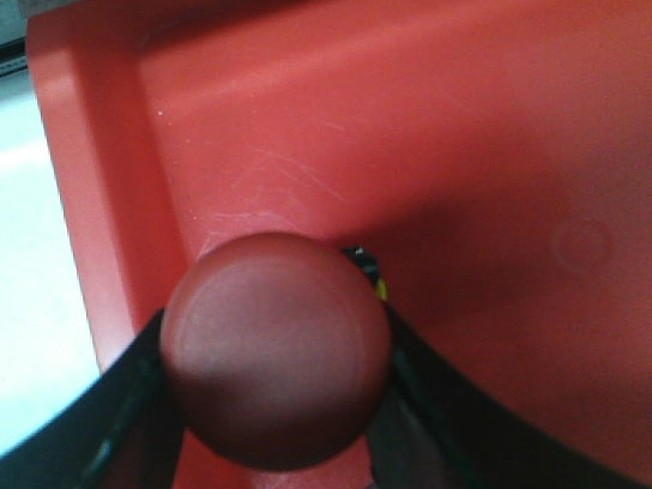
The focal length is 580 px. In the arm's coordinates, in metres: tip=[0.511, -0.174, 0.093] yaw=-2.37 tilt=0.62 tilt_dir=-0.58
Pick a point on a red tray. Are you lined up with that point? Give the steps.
Red tray: at (432, 101)
Spot straight below the gripper: (275, 349)
Offset right in the picture ≈ 0.041 m
Offset up in the picture ≈ 0.066 m
Picture right, in the arm's axes = (cos(yaw), sin(yaw)) = (cos(-2.37), sin(-2.37)) = (-0.717, -0.697)
Picture up, in the arm's axes = (-sin(yaw), cos(yaw)) = (0.697, -0.717)
Move = offset right × picture right + offset up × picture up = 0.041 × (-0.717, -0.697) + 0.066 × (0.697, -0.717) = (0.017, -0.076) m
Target = tip + move = (0.511, -0.174) + (0.017, -0.076) = (0.528, -0.250) m
Length of the move = √(0.017² + (-0.076)²) = 0.078 m
Lined up (within 0.02 m)? 0.078 ≥ 0.02, so no
